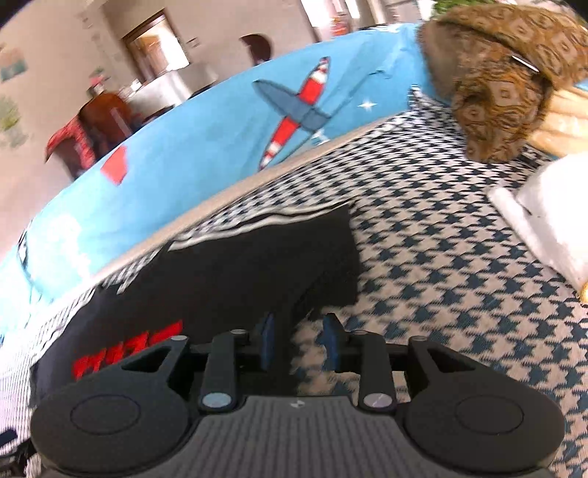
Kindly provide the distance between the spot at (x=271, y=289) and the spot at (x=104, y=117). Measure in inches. 61.3
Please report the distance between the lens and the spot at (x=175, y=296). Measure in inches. 11.4
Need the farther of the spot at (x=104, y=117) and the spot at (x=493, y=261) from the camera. spot at (x=104, y=117)
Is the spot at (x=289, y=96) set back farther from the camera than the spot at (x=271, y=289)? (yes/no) Yes.
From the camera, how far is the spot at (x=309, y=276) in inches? 9.1
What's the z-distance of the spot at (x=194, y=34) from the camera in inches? 107.6
